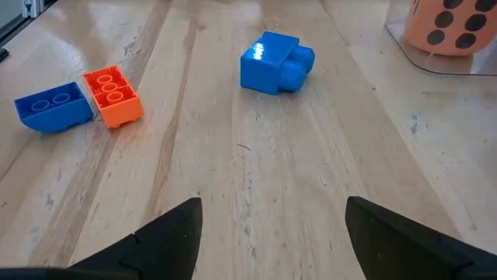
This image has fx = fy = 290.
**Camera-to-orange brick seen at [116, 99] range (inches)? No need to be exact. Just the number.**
10

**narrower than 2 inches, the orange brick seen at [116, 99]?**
yes

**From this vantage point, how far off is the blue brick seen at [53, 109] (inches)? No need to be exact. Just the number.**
9

